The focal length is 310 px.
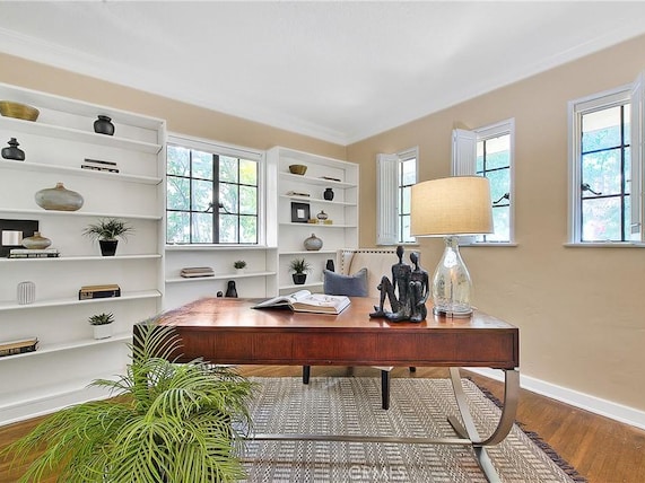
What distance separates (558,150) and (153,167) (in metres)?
3.48

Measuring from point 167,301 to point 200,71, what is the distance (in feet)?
7.21

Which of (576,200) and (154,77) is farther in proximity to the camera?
(154,77)

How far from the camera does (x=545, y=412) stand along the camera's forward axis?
2.21 metres

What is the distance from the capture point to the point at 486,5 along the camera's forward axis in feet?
6.57

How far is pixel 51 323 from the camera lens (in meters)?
2.45

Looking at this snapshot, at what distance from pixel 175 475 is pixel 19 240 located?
2.35 metres

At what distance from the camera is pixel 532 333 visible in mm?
2574

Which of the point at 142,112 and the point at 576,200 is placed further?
the point at 142,112

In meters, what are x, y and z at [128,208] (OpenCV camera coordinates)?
(-1.74, -0.30, 2.82)

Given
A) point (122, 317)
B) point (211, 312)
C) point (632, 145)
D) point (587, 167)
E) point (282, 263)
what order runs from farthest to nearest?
point (282, 263), point (122, 317), point (587, 167), point (632, 145), point (211, 312)

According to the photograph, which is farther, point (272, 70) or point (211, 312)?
point (272, 70)

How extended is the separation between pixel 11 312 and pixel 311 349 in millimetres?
2418

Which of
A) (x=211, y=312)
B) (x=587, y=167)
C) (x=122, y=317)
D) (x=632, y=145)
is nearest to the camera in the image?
(x=211, y=312)

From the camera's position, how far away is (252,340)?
53.0 inches

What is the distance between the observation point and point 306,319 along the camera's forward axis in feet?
4.78

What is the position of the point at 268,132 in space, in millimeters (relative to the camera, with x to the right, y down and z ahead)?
(-650, -1308, 3748)

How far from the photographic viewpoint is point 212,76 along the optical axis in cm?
293

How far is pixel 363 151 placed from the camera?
428cm

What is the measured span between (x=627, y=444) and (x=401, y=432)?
1337mm

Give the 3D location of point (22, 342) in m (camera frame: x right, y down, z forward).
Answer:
(-2.12, 0.71, 2.22)

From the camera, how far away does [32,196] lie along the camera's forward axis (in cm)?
238

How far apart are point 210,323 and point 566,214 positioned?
8.66 feet
